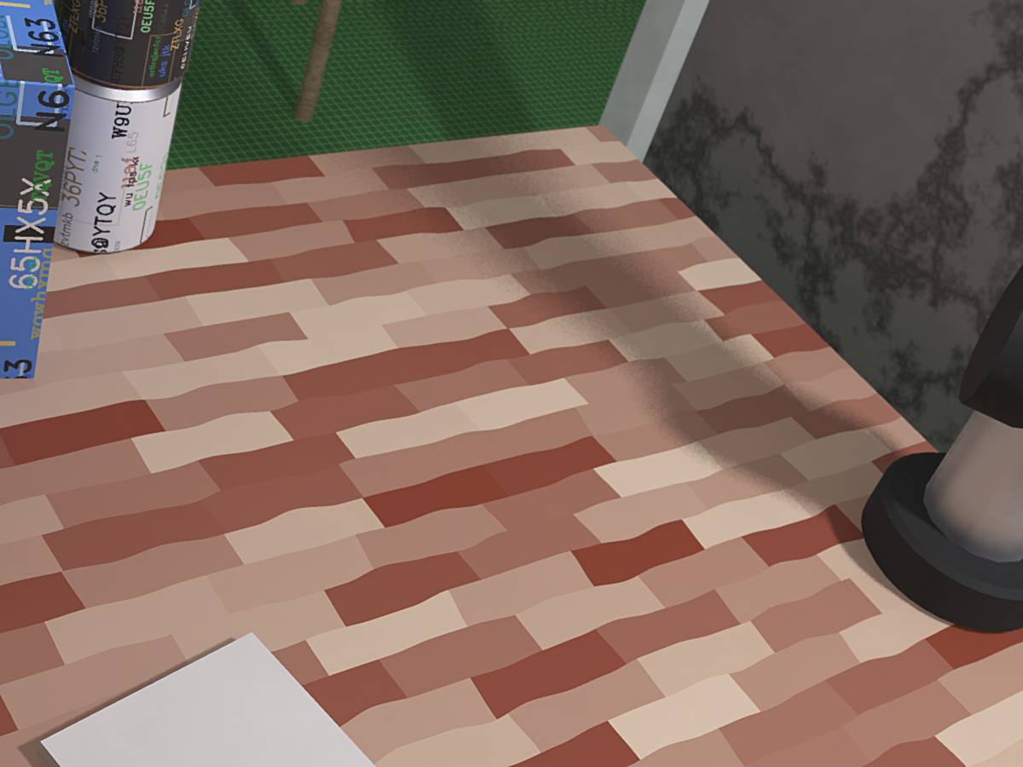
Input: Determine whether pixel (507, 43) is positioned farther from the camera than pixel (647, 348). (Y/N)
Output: Y
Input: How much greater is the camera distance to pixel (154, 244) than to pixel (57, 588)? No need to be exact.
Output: 0.21 m
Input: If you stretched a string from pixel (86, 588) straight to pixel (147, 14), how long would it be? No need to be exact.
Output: 0.29 m
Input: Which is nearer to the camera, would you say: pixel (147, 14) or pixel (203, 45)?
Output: pixel (147, 14)
